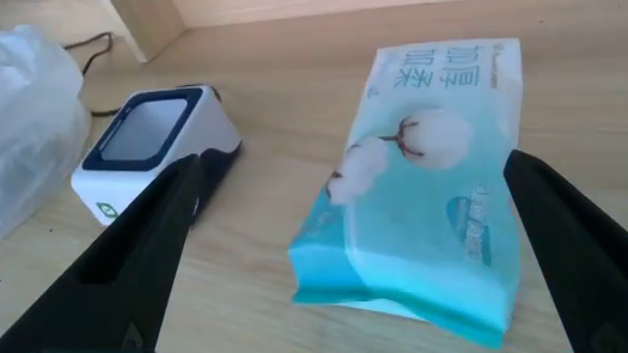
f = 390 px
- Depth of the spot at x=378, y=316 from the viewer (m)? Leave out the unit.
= 0.217
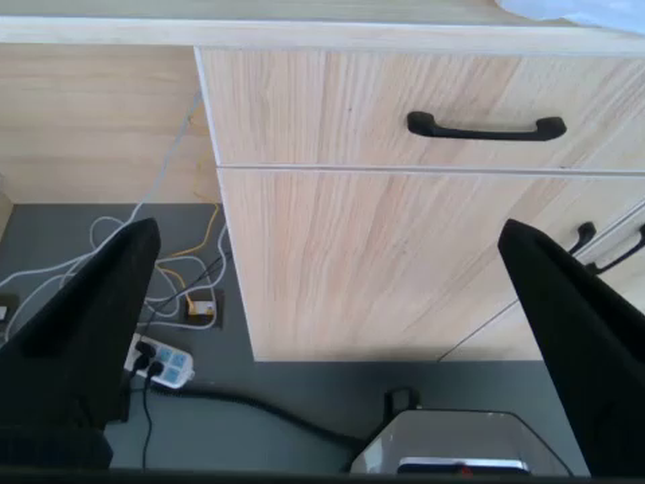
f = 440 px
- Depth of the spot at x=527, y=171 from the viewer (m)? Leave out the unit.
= 0.427
